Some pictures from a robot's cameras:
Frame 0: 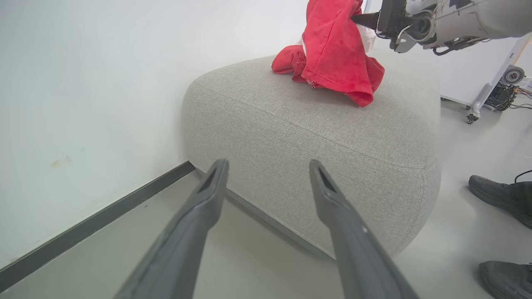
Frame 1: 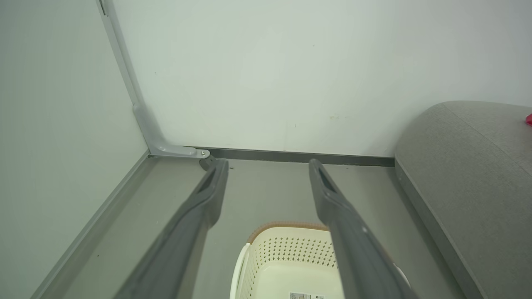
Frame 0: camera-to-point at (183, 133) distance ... 20.3 inches
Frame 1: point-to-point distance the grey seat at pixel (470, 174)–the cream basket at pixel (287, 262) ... 19.2 inches
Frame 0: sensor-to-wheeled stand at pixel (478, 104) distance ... 49.2 inches
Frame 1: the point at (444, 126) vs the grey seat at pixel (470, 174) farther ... the point at (444, 126)
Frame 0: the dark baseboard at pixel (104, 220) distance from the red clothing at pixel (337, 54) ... 25.9 inches
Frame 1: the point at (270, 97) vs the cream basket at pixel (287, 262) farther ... the point at (270, 97)
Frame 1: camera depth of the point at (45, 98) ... 14.5 inches
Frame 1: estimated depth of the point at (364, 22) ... 19.9 inches
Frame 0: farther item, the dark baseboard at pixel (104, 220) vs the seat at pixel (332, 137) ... the dark baseboard
